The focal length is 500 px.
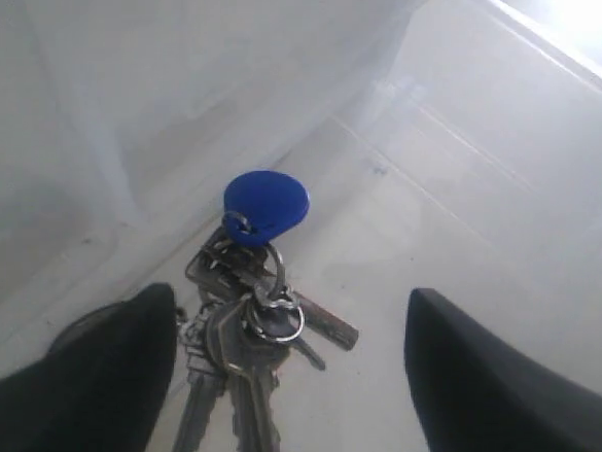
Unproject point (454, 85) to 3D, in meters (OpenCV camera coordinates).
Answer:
(0.105, -0.096, 0.344)

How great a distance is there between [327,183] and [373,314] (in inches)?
3.21

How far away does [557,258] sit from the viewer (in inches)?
11.34

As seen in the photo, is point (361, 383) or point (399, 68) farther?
point (399, 68)

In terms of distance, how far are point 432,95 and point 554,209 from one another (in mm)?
105

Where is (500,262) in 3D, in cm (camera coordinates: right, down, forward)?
(11.1, 2.0, 28.5)

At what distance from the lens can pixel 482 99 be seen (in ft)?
1.12

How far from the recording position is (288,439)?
0.23 meters

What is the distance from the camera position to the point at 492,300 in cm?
27.3

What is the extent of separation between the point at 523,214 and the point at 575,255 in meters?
0.04

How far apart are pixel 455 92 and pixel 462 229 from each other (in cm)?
10.5

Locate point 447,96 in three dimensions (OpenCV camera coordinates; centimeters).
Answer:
(9.8, -8.7, 33.9)

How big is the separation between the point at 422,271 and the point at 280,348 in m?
0.14

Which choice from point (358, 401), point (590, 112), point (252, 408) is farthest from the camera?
point (590, 112)

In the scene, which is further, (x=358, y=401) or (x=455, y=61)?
(x=455, y=61)

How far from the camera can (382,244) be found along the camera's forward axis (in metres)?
0.28

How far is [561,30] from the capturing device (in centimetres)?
38.0

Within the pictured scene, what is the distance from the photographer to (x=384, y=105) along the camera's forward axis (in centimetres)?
33.0

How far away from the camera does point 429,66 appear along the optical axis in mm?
351

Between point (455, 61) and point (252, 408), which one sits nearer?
point (252, 408)

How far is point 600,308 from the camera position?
276 millimetres

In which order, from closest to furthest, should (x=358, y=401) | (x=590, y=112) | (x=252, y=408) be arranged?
(x=252, y=408), (x=358, y=401), (x=590, y=112)

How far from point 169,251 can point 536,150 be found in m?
0.23
